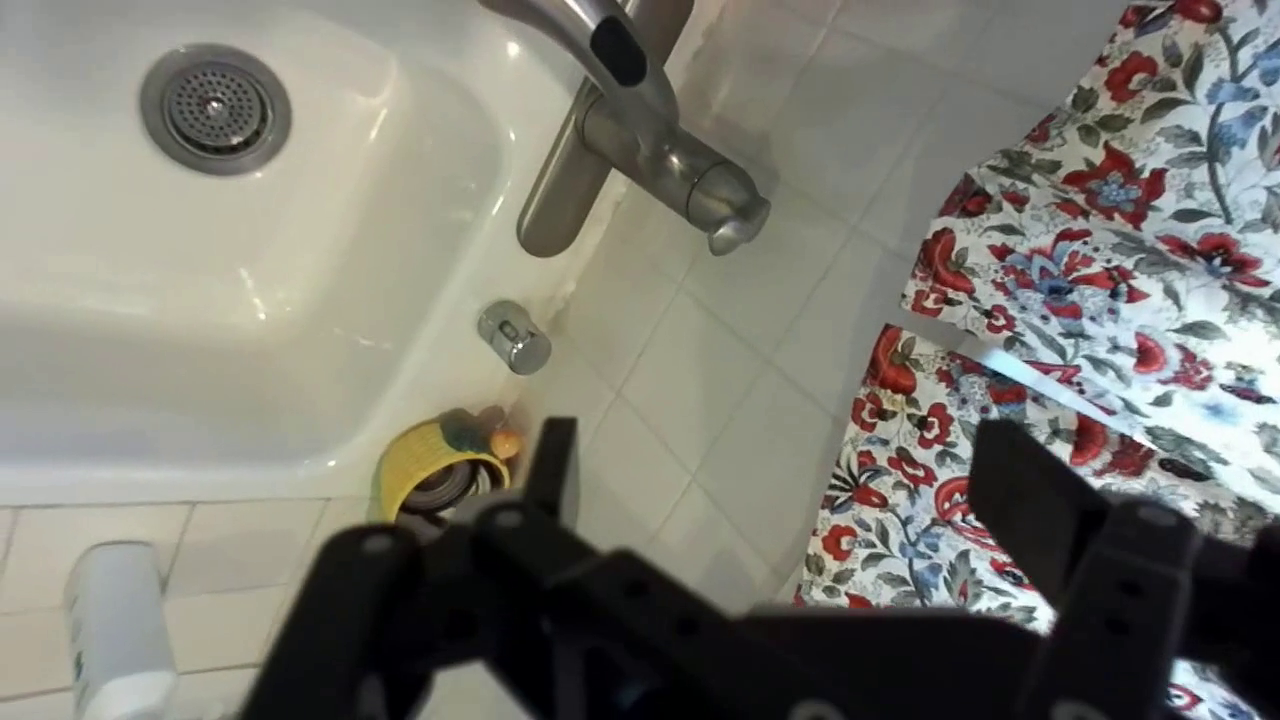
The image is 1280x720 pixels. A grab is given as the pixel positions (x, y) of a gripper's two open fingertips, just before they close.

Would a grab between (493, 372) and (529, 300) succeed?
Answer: Yes

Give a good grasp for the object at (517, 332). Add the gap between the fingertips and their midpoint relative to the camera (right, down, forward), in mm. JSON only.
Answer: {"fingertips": [[487, 359], [543, 316]], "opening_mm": 62, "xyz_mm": [-112, -20, 647]}

